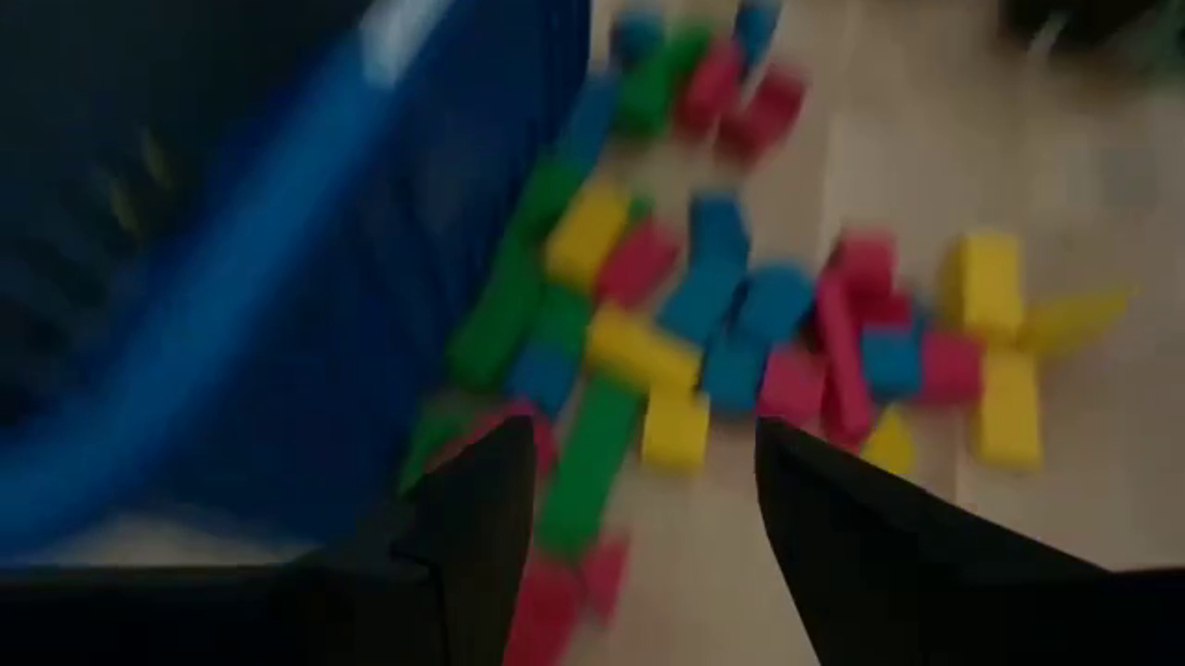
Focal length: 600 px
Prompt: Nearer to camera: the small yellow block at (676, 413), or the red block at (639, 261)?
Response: The small yellow block, it seems.

